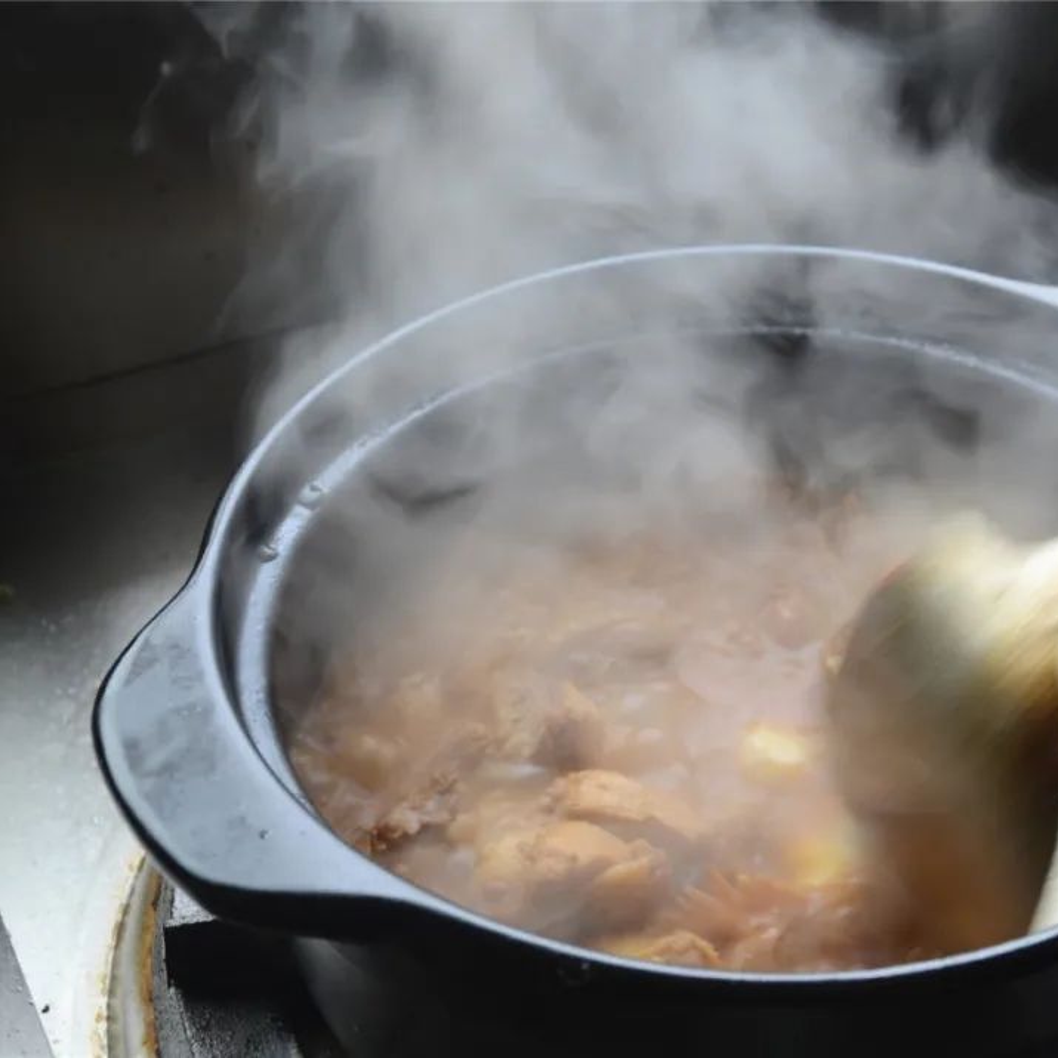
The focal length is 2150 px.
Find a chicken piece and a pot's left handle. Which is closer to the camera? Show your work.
Chicken piece: pixel (571, 876), depth ≈ 54.0 cm
Pot's left handle: pixel (221, 792), depth ≈ 45.6 cm
Compare the depths: 45.6 < 54.0
Closer to the camera: pot's left handle
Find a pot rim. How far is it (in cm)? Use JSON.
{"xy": [968, 962], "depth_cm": 43.0}
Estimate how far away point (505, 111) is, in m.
0.788
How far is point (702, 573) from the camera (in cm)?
67.1
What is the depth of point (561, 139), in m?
0.803
